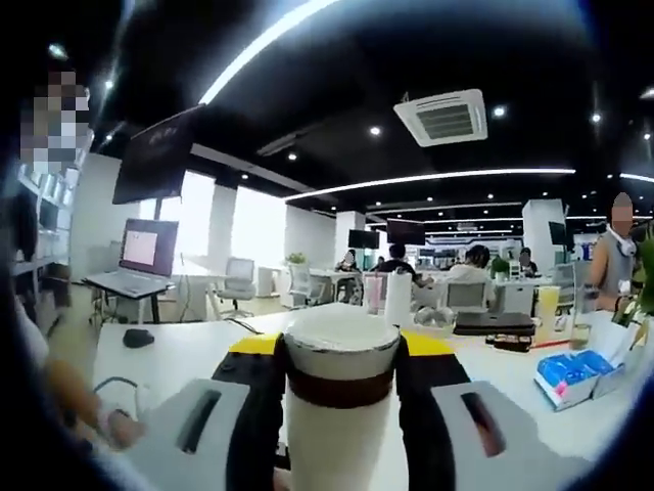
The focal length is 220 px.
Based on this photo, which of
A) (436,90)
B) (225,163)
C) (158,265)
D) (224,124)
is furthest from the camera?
(225,163)

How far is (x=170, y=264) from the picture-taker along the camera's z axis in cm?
61.0

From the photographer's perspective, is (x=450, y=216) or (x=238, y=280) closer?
(x=238, y=280)

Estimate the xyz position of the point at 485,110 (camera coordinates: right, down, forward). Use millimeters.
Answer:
(1881, -1628, 1888)

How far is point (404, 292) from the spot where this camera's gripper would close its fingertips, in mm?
694

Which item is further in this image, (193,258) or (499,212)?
(499,212)

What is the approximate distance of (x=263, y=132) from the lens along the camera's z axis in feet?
9.97

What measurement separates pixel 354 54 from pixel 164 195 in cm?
213.8

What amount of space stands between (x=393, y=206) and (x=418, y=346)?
5.64 m

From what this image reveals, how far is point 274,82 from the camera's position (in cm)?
198.9

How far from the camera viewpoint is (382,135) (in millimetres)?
2957

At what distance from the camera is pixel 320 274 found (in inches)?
136.10

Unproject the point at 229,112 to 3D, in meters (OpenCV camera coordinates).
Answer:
(-1.571, -1.851, 2.451)

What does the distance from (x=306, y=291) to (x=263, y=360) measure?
3340 mm

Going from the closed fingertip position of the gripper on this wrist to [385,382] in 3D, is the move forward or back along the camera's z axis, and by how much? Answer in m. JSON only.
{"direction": "back", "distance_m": 0.041}

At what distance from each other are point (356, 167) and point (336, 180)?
798mm

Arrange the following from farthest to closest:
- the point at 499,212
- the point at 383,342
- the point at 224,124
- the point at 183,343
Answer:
1. the point at 499,212
2. the point at 224,124
3. the point at 183,343
4. the point at 383,342

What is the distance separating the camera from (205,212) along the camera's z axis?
386.8 cm

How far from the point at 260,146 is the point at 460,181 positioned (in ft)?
13.37

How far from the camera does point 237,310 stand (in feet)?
8.36

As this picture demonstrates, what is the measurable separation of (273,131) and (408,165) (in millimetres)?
2451

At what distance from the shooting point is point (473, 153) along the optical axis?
287.1cm

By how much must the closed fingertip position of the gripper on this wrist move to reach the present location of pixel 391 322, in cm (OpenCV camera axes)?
(19.1, 25.5, 61.7)

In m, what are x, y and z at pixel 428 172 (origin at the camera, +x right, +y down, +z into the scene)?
(1.781, -1.310, 3.819)

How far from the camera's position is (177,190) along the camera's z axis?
0.53m

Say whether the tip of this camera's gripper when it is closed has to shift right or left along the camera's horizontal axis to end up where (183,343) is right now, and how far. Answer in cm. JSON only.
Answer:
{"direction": "left", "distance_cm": 41.5}

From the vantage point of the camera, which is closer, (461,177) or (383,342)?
(383,342)
